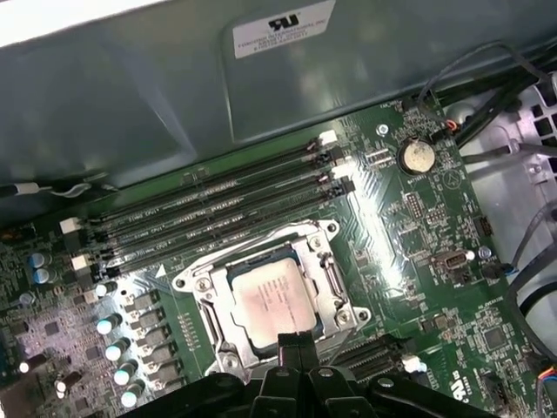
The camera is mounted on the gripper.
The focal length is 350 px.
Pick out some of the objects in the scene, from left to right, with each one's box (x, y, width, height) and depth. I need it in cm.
green motherboard: [0, 101, 535, 316]; 19.2 cm
cylindrical capacitor: [19, 354, 28, 20]; 18.1 cm
cylindrical capacitor: [28, 253, 24, 16]; 18.4 cm
cylindrical capacitor: [33, 267, 24, 18]; 18.4 cm
cylindrical capacitor: [55, 371, 27, 22]; 17.9 cm
cylindrical capacitor: [95, 281, 22, 17]; 18.7 cm
cylindrical capacitor: [97, 314, 25, 21]; 18.6 cm
cylindrical capacitor: [105, 338, 25, 23]; 18.5 cm
black memory slot: [106, 179, 248, 98]; 19.4 cm
black memory slot: [107, 162, 208, 77]; 19.7 cm
black memory slot: [112, 174, 210, 83]; 20.4 cm
cylindrical capacitor: [114, 361, 24, 25]; 18.4 cm
cylindrical capacitor: [121, 380, 23, 28]; 18.4 cm
silver screw: [196, 278, 15, 14]; 19.4 cm
silver screw: [376, 124, 13, 13]; 21.5 cm
silver screw: [378, 378, 16, 10]; 10.5 cm
silver screw: [478, 246, 15, 14]; 21.4 cm

